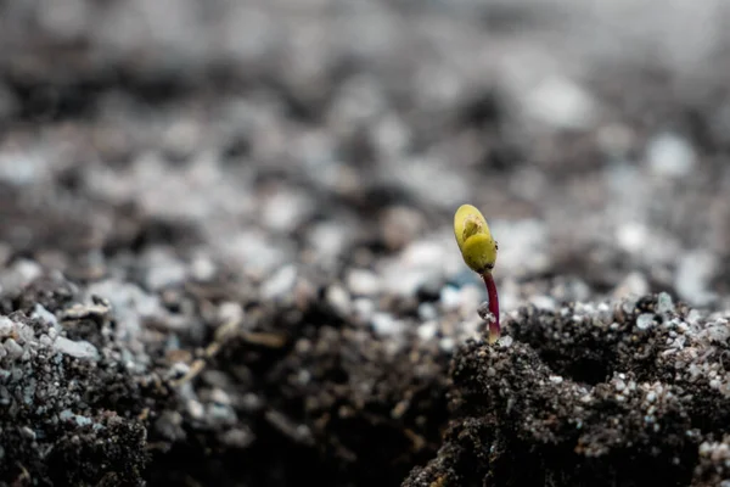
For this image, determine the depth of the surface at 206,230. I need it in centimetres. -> Roughly 23.6 cm from the viewpoint.
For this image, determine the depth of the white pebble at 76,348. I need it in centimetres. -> Roughly 16.6 cm from the viewpoint.
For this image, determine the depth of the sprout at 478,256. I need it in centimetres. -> Roughly 15.8 cm from the viewpoint.
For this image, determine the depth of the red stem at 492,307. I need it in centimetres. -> Roughly 16.5 cm from the viewpoint.
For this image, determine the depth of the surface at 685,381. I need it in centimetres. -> Roughly 15.5 cm from the viewpoint.
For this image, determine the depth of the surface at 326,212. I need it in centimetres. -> Roughly 24.7 cm from the viewpoint.
